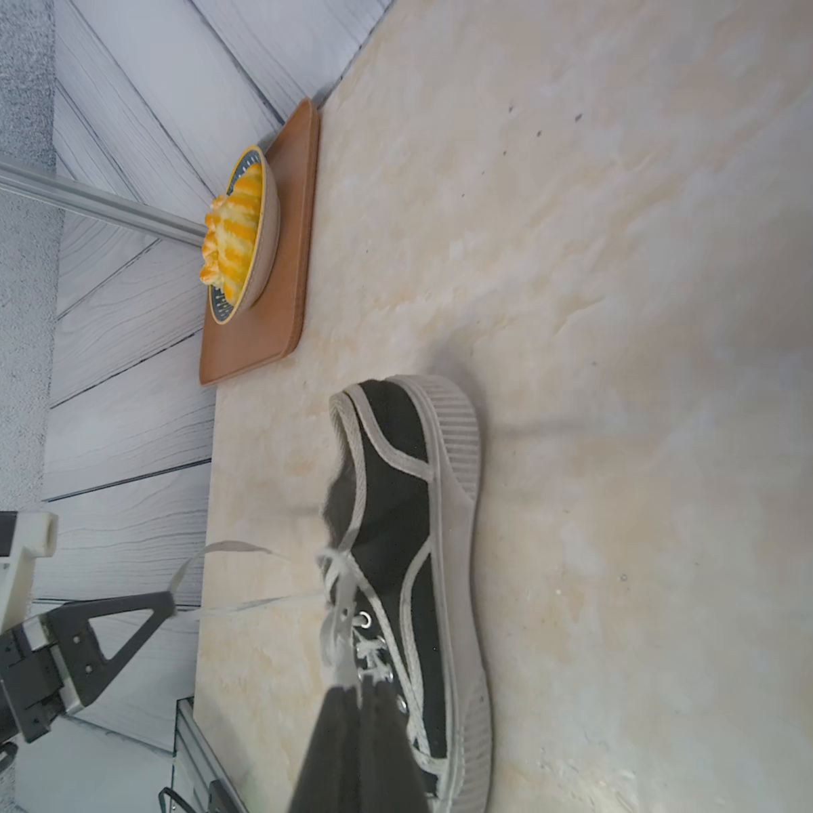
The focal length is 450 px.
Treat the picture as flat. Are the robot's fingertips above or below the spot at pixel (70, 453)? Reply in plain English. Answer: The robot's fingertips appear below the spot at pixel (70, 453) in the picture.
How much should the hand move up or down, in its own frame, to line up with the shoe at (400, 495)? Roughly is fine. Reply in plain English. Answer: The up/down offset of the shoe at (400, 495) from the tool axis, in the tool frame, is 40 mm down.
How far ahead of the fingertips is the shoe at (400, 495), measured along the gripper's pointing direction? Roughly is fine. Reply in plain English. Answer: Ignoring sideways offset, the shoe at (400, 495) is ahead of the fingertips along the gripper's pointing direction by 127 mm.
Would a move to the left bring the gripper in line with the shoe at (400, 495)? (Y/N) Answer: N
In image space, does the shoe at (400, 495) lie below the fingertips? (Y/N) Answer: N.
